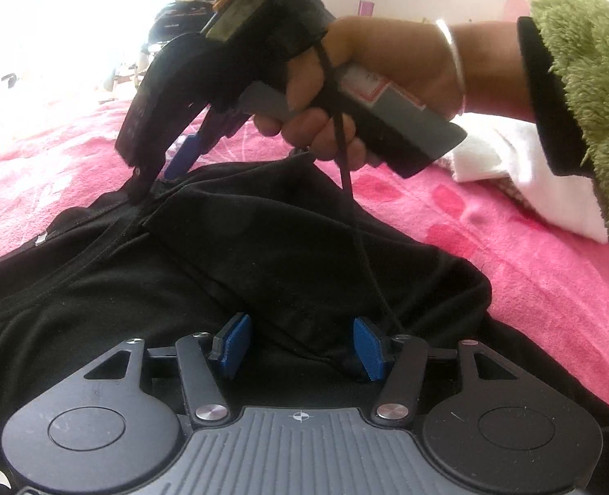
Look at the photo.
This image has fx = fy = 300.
- Please tell me the depth of the spot at column 543, row 198 as seen from the camera. [cm]
- 25.1 centimeters.
- distance camera the spot at column 505, row 84
[cm]
- 11.1 centimeters.
- Does the camera see the spot at column 359, row 141 from a shorter distance than the spot at column 508, row 174? Return a boolean.
- True
- What distance separates the spot at column 359, row 141 from the spot at column 473, row 272, in cm?
- 10.5 centimeters.
- Depth order question: does the spot at column 187, row 371 come after the spot at column 473, row 272 going away from the camera? Return a boolean.
- False
- What's the 3D distance the spot at column 475, row 311 to the spot at column 508, row 174, in cm?
- 20.9 centimeters.
- I need the actual distance from the spot at column 543, row 198 to the spot at column 505, row 84, not the on-screen one. [cm]
- 21.1 centimeters.
- Please report the distance between the lens and the spot at column 475, row 311. [cm]
- 15.0 centimeters.
